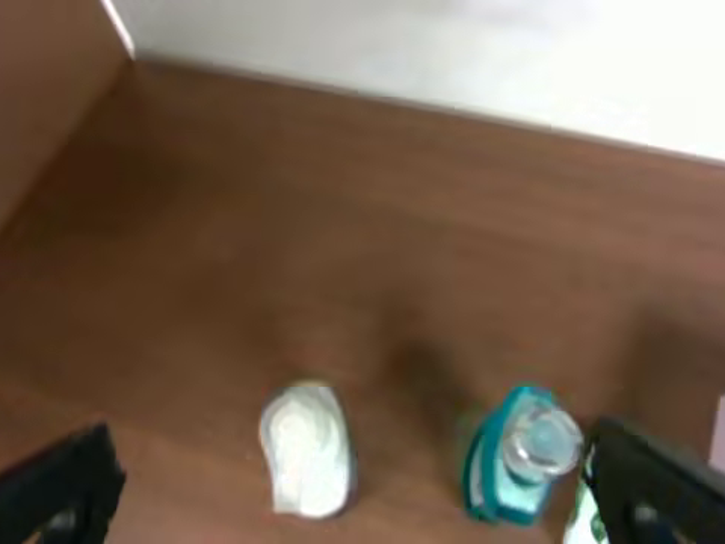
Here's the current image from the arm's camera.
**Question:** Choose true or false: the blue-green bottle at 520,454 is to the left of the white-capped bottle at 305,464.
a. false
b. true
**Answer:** a. false

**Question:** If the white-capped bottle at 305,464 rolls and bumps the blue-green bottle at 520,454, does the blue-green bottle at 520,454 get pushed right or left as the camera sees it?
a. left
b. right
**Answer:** b. right

